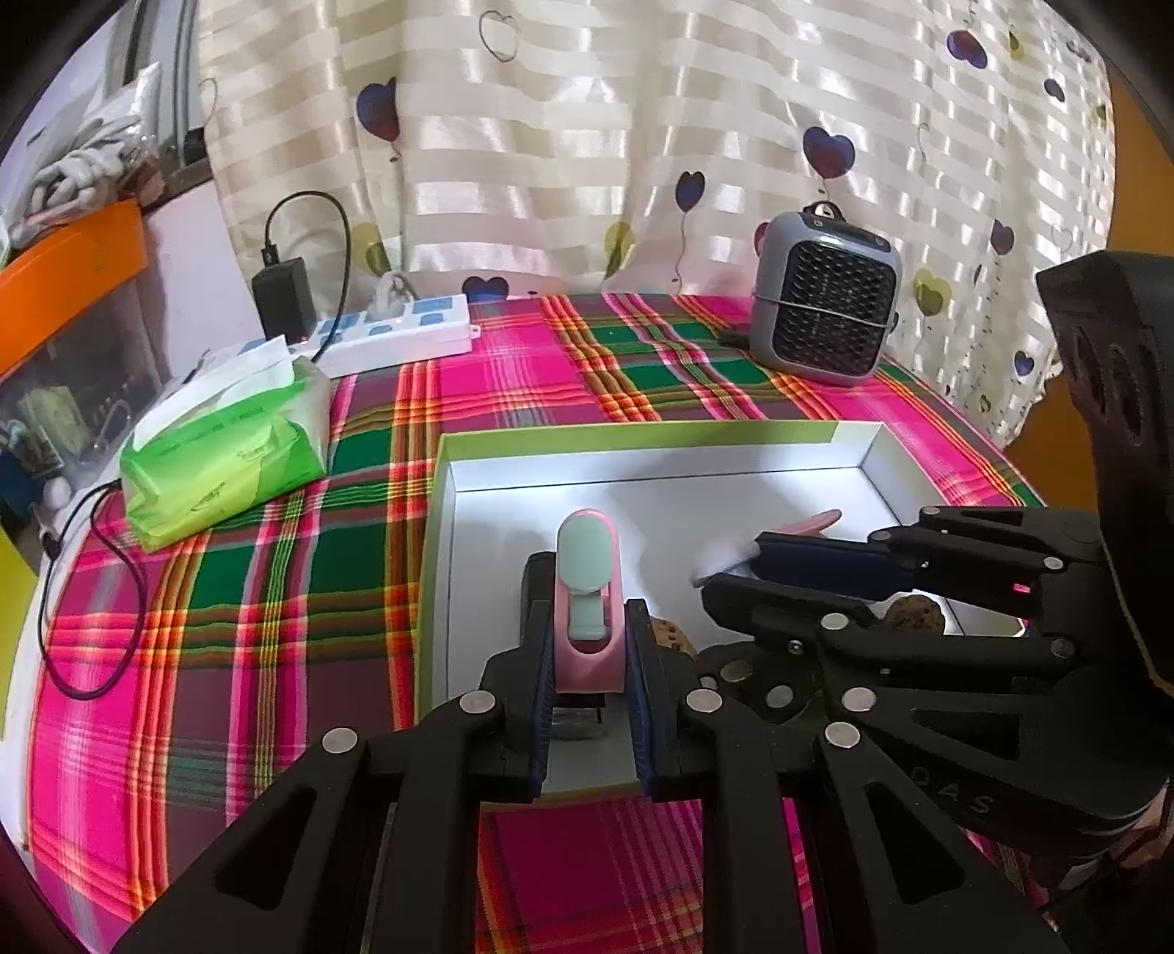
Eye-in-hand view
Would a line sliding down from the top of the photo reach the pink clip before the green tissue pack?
no
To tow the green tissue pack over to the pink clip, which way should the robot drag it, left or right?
right
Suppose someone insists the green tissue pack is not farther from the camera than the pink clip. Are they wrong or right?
wrong
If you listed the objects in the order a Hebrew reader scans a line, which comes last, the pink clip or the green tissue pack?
the green tissue pack
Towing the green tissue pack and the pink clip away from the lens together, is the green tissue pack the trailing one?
no
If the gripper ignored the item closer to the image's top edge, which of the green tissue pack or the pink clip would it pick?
the pink clip
